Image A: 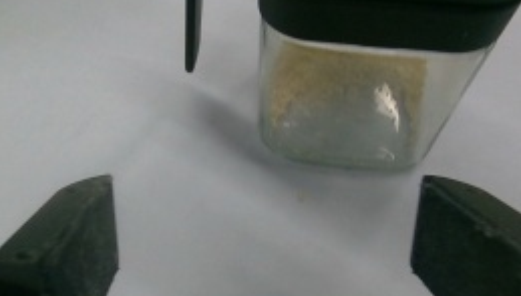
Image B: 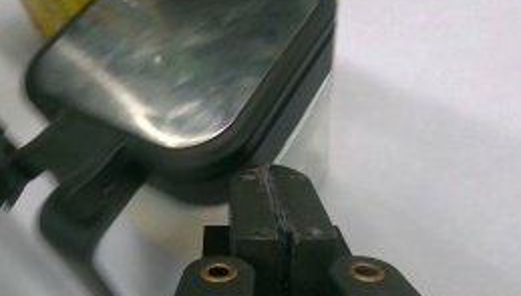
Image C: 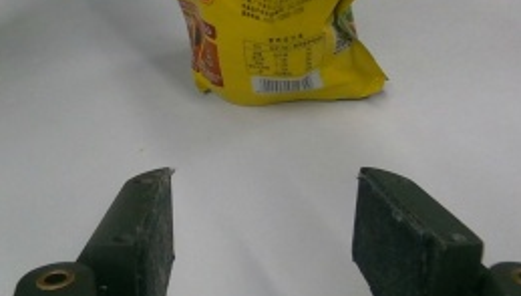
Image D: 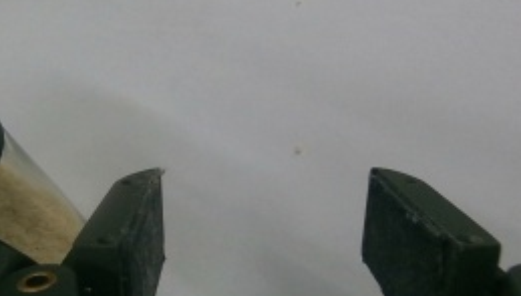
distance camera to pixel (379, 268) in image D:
96 millimetres
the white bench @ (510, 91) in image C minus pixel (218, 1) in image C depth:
34 millimetres
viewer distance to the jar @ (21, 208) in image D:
99 millimetres
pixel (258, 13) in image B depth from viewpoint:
127 millimetres
